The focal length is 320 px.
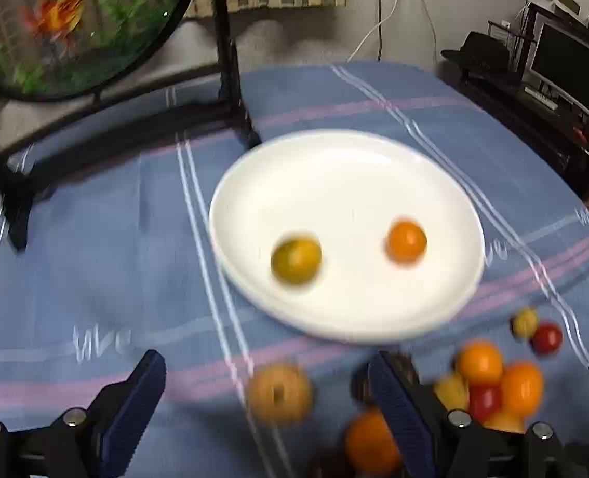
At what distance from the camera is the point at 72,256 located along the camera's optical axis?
283mm

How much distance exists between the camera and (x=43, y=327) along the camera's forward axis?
22.6 cm

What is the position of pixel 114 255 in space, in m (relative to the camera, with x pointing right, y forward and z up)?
(-0.180, 0.283, -0.014)

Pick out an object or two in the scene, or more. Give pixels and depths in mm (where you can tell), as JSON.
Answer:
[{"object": "small orange", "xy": [406, 240], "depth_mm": 261}, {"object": "black stand", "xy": [68, 17]}, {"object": "tan round fruit", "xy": [281, 392], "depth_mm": 184}, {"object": "white plate", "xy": [370, 173], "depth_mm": 351}, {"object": "yellow-green fruit", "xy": [296, 260], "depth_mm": 236}]

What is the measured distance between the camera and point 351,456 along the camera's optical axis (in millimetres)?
160

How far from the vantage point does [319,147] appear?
0.361 metres

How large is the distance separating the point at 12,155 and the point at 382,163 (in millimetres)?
468

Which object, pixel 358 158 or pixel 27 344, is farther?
pixel 358 158

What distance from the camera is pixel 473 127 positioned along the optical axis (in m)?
0.436

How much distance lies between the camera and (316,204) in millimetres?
322

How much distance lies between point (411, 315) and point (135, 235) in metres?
0.270

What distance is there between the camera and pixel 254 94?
1.619ft

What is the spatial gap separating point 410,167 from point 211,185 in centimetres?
22.8

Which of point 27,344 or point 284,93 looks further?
point 284,93

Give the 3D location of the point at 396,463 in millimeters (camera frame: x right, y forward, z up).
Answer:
(65, 149, -131)

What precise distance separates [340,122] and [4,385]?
50.5 centimetres

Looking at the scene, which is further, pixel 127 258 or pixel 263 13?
pixel 263 13

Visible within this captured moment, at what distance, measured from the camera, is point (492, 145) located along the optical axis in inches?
16.08
